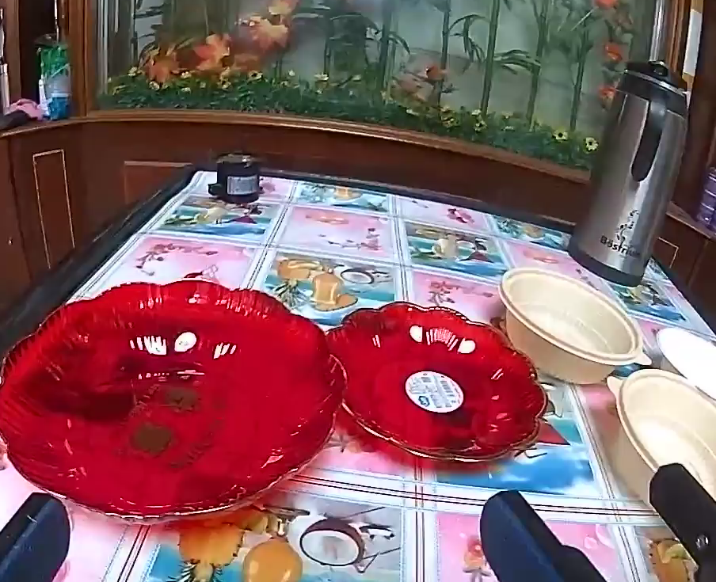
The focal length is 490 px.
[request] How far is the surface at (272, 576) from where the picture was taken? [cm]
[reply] approx. 20.4 cm
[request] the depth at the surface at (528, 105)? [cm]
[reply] approx. 139.2 cm
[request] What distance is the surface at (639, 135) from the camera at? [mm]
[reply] approx. 530 mm
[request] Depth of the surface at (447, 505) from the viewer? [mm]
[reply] approx. 262 mm
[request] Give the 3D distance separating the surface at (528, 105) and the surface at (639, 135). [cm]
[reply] approx. 95.9 cm
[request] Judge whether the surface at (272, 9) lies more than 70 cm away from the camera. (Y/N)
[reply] Y
